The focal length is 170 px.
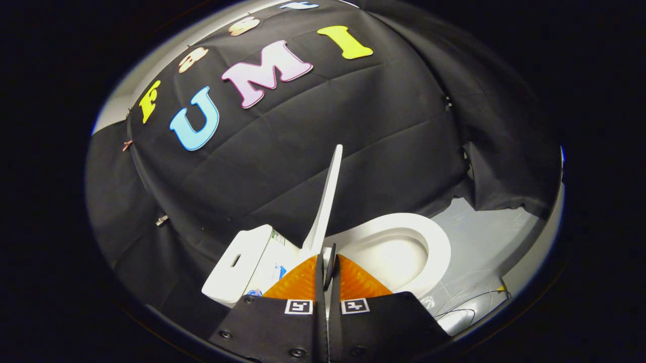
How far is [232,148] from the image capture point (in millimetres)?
630

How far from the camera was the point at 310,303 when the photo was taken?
65 mm

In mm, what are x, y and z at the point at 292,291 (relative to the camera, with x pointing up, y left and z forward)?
(-72, 21, 80)

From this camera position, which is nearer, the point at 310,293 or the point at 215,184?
the point at 310,293

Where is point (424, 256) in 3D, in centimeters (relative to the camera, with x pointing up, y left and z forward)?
(-21.8, -27.0, 36.6)

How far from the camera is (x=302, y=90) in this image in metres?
0.562

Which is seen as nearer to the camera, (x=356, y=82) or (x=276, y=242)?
(x=276, y=242)

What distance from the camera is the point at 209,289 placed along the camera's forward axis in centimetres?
27.1

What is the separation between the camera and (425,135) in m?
0.646

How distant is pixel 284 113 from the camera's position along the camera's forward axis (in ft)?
1.954

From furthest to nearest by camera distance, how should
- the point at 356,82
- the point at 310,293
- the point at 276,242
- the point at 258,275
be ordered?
1. the point at 356,82
2. the point at 276,242
3. the point at 258,275
4. the point at 310,293

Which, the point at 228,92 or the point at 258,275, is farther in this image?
the point at 228,92

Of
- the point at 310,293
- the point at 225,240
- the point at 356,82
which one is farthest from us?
the point at 225,240

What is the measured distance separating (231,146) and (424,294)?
2.874ft

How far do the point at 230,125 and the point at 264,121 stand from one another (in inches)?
6.44

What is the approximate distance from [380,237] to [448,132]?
2.321 ft

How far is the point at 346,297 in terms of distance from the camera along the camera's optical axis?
0.243 feet

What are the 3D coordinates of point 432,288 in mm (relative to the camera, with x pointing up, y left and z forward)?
(-240, -221, 228)

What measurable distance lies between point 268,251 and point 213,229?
0.606 metres

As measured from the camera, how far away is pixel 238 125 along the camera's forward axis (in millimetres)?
596

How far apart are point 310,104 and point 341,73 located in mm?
218

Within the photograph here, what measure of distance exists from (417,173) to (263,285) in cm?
80.0

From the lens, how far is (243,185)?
0.689 metres
